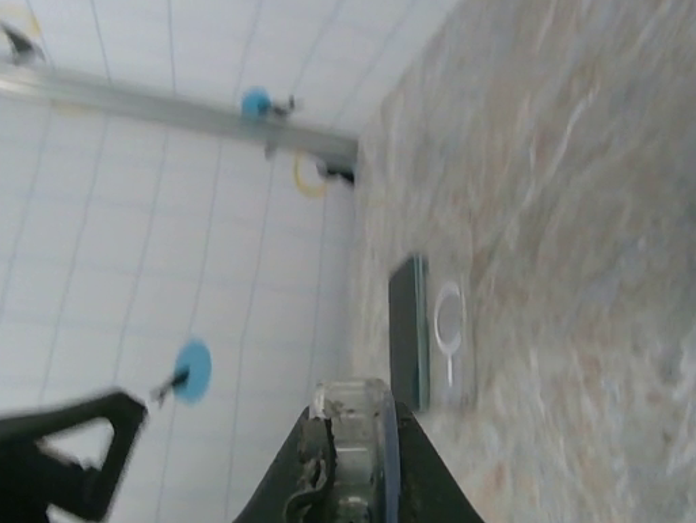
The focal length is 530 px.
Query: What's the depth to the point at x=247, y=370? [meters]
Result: About 0.765 m
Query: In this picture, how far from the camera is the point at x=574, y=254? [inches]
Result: About 11.9 in
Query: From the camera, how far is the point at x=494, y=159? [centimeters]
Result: About 40.6 cm
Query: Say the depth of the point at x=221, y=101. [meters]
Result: About 0.780 m
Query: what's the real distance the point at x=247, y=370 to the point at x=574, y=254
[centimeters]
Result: About 55.9 cm
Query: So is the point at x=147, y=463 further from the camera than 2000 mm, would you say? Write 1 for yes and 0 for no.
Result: 0
